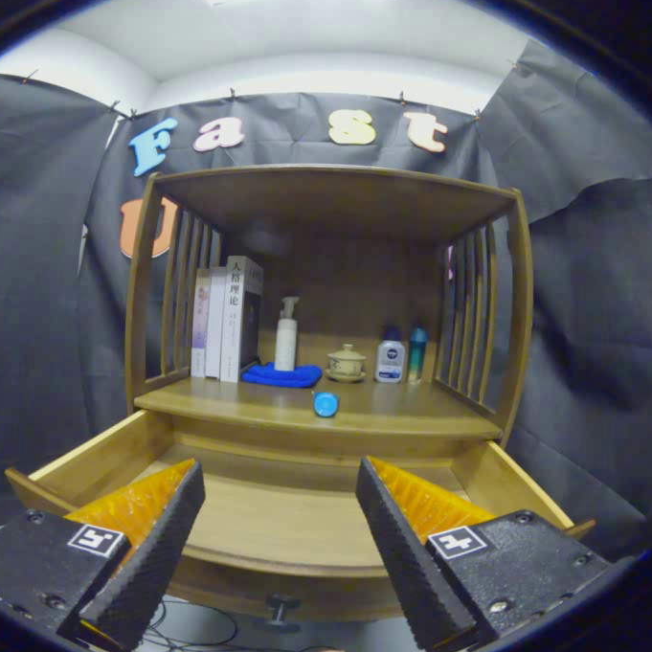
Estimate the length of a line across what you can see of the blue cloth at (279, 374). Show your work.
Actual span ≈ 15.2 cm
Edges: (243, 373), (320, 377)
Apparent span = √((320 − 243)² + (377 − 373)²) = 77 px
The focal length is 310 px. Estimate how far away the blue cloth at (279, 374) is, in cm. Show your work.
Distance = focal length × actual span ÷ apparent span = 310 × 15.2 ÷ 77 = 61.2 cm
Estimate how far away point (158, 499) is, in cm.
9.9
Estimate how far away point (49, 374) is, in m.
0.95
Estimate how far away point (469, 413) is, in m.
0.42
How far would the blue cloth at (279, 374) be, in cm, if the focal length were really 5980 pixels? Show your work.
Distance = focal length × actual span ÷ apparent span = 5980 × 15.2 ÷ 77 = 1180.5 cm
